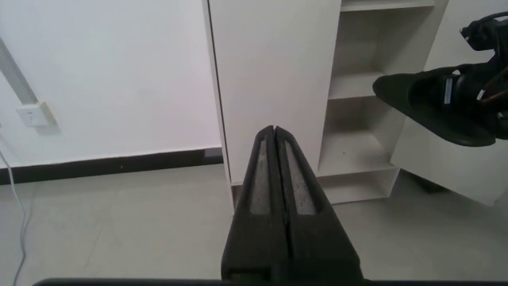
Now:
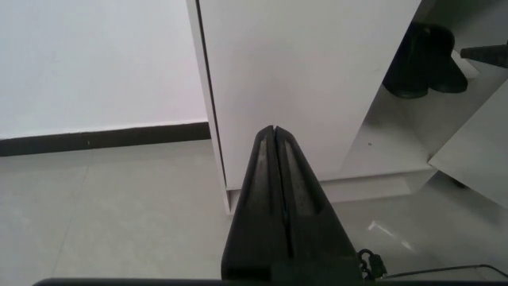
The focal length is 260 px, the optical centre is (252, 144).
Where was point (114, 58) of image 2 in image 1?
[152, 98]
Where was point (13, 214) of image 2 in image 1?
[60, 223]
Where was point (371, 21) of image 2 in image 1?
[311, 53]
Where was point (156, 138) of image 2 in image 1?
[176, 162]
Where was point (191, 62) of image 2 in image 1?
[205, 99]
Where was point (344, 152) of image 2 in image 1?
[318, 149]
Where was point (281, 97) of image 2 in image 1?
[266, 102]
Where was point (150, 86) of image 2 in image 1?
[175, 118]
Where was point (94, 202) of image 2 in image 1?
[125, 211]
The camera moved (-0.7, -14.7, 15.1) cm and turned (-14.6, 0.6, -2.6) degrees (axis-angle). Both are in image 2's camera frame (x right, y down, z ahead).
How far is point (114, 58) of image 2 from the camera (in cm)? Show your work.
In image 1: (152, 98)
Lens distortion: small
Corrected for the turn = (152, 98) rotated by (14.6, -0.6, 2.6) degrees = (144, 19)
Shift in y = 19 − 58 = -39 px
Pixels from centre = 19 − 144 = -125 px
Depth = (focal length × move down − pixels from centre × move ahead) ÷ shift = (260 × (-14.7) − (-125) × 15.1) ÷ (-39) = (-3822 − (-1887.5)) ÷ (-39) = -1934.5 ÷ (-39) = 49.6 cm
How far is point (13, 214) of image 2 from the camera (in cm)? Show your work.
In image 1: (60, 223)
Lens distortion: small
Corrected for the turn = (60, 223) rotated by (14.6, -0.6, 2.6) degrees = (62, 146)
Shift in y = 146 − 214 = -68 px
Pixels from centre = 146 − 144 = 2 px
Depth = (focal length × move down − pixels from centre × move ahead) ÷ shift = (260 × (-14.7) − 2 × 15.1) ÷ (-68) = (-3822 − 30.2) ÷ (-68) = -3852.2 ÷ (-68) = 56.6 cm
